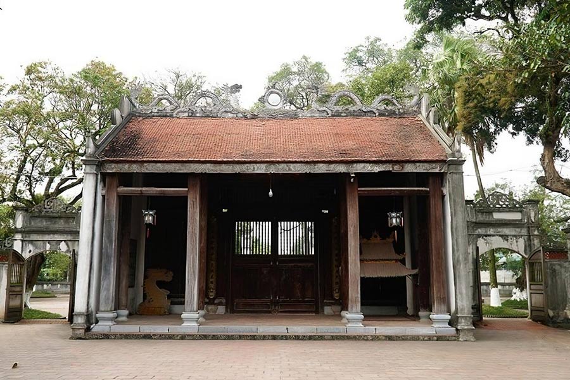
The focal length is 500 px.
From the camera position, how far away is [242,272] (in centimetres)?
1381

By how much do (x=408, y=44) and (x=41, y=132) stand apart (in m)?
17.5

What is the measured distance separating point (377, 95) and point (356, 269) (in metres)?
12.5

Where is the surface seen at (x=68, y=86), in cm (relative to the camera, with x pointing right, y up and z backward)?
(-751, 360, -1753)

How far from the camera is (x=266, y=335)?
1016 cm

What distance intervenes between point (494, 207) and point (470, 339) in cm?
445

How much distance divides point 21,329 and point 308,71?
23113 millimetres

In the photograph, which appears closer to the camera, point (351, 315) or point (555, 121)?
point (351, 315)

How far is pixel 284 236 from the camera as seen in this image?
45.8 ft

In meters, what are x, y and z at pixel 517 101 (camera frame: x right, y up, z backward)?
(6.11, 2.34, -13.28)

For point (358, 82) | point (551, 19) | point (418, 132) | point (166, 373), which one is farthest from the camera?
point (358, 82)

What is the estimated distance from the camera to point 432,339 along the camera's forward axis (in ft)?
33.0

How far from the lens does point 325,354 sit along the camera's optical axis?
8.18 metres

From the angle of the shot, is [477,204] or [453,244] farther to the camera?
[477,204]

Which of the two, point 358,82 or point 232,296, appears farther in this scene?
point 358,82

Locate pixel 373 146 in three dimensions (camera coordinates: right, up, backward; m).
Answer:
(1.94, 0.95, -11.06)

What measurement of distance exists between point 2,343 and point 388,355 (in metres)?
7.10

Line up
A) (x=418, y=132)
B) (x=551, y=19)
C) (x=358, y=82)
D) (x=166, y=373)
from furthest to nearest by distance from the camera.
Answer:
1. (x=358, y=82)
2. (x=418, y=132)
3. (x=551, y=19)
4. (x=166, y=373)

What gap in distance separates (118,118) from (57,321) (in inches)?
234

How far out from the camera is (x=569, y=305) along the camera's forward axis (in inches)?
500

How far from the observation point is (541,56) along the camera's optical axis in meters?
9.73

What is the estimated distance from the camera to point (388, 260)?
12320 mm

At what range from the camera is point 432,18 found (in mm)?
17156
